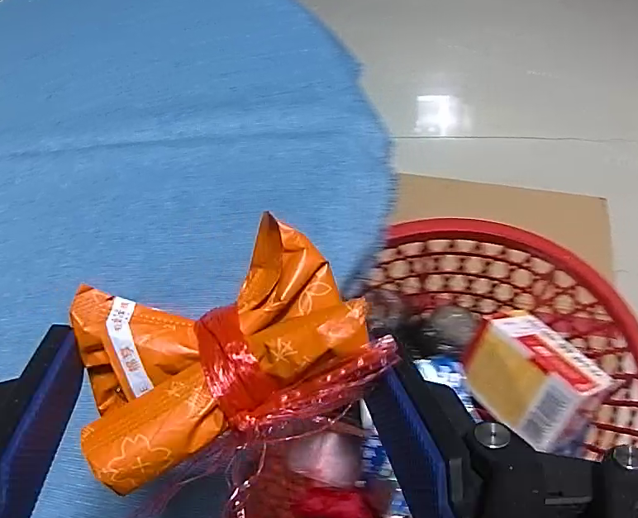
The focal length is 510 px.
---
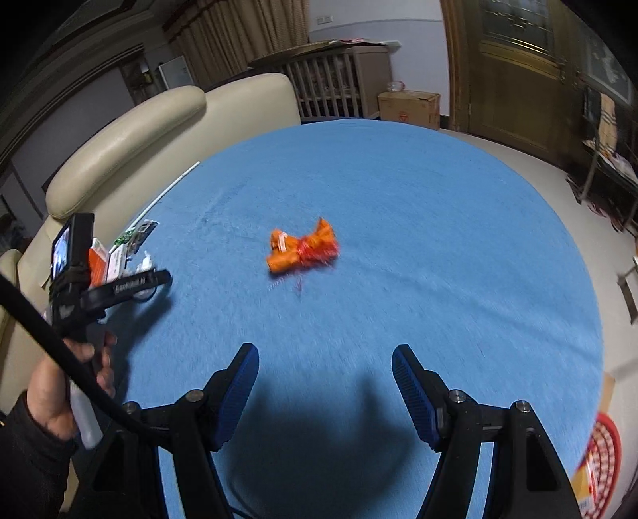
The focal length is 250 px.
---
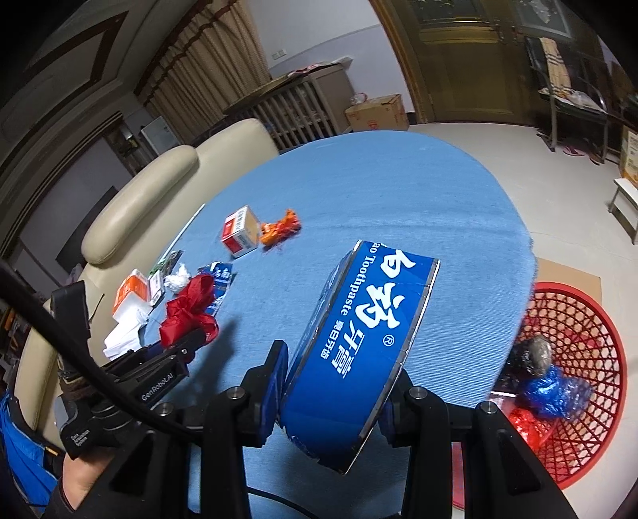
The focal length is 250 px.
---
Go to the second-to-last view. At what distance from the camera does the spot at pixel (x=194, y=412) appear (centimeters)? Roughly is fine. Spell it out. six centimetres
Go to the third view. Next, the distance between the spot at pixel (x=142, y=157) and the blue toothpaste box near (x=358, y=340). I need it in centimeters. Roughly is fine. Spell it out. five hundred twenty-two centimetres
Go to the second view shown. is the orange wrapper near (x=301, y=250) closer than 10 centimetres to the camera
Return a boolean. false
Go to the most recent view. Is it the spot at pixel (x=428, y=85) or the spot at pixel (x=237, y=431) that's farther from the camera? the spot at pixel (x=428, y=85)
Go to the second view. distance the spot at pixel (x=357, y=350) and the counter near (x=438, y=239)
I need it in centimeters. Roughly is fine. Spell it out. fourteen centimetres
